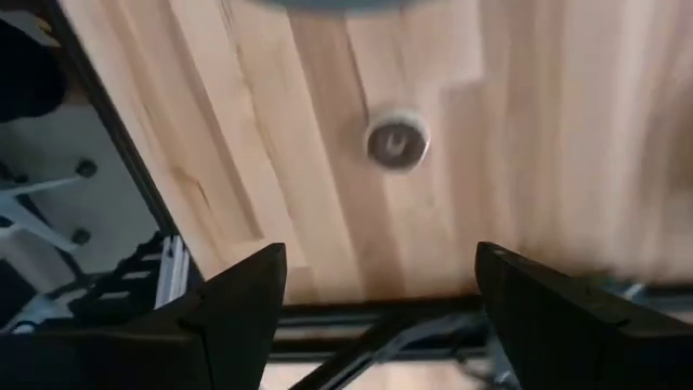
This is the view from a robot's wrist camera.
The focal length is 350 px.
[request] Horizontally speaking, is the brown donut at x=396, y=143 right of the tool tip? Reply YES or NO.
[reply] YES.
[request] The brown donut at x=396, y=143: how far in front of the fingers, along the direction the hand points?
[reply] I'd say 17.3 cm.
